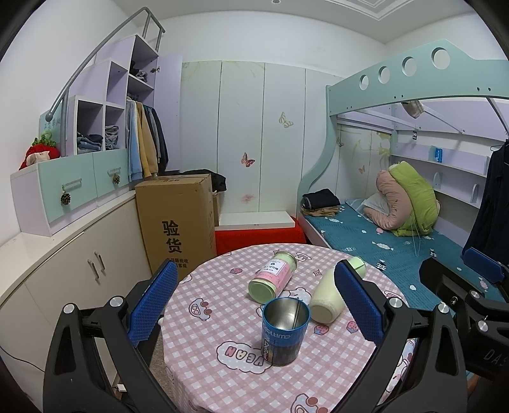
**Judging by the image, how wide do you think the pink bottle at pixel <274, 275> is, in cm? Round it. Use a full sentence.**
The pink bottle at pixel <274, 275> has a width of 7 centimeters.

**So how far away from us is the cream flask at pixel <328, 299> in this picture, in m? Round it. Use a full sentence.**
The camera sees the cream flask at pixel <328, 299> at a depth of 0.31 meters.

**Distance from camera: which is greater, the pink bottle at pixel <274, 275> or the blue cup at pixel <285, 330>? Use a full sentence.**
In terms of distance to the camera, between the pink bottle at pixel <274, 275> and the blue cup at pixel <285, 330> the larger belongs to the pink bottle.

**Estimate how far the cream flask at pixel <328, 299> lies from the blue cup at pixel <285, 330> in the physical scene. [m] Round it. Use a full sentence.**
The estimated distance from the cream flask at pixel <328, 299> to the blue cup at pixel <285, 330> is 0.14 meters.

